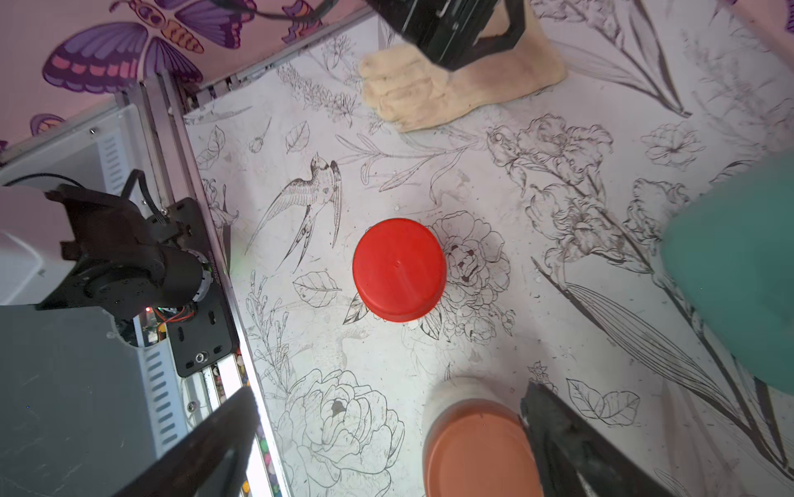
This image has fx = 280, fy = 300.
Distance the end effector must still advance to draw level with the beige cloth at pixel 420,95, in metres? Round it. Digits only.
0.34
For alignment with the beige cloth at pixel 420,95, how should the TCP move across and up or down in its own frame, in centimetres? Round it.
4 right / 9 up
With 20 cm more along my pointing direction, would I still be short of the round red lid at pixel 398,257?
No
